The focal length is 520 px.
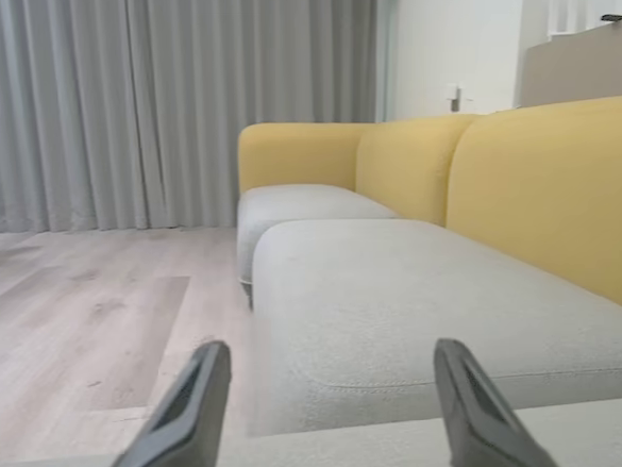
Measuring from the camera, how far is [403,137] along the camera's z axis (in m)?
2.010

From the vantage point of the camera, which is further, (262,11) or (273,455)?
(262,11)

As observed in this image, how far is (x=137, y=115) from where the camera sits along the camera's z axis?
3402 millimetres

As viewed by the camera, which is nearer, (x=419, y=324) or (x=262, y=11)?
(x=419, y=324)

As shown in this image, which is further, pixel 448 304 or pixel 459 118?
pixel 459 118

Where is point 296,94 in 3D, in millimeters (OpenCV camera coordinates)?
(-92, -883, 3519)

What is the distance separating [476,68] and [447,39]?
0.349 m

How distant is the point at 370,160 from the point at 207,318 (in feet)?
3.679

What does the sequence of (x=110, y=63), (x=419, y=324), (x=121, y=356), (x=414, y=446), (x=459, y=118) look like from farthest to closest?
(x=110, y=63) > (x=459, y=118) > (x=121, y=356) > (x=419, y=324) > (x=414, y=446)

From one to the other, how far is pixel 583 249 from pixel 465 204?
0.564m

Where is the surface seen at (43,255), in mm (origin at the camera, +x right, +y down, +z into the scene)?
(-1372, 117, 2705)

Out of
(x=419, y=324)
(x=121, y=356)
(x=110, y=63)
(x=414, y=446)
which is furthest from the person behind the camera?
(x=110, y=63)

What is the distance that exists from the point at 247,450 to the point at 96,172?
3368 millimetres

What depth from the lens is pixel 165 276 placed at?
227.1 centimetres

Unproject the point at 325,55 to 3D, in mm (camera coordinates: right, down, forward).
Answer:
(99, -1118, 3513)

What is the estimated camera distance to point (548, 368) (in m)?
0.574

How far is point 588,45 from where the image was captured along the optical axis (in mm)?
1461

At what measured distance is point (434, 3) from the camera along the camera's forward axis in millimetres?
2537

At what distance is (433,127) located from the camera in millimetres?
1813

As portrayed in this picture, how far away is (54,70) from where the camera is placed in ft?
10.821

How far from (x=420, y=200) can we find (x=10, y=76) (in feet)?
8.994

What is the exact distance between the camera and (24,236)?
318.5cm

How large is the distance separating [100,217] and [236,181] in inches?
35.64
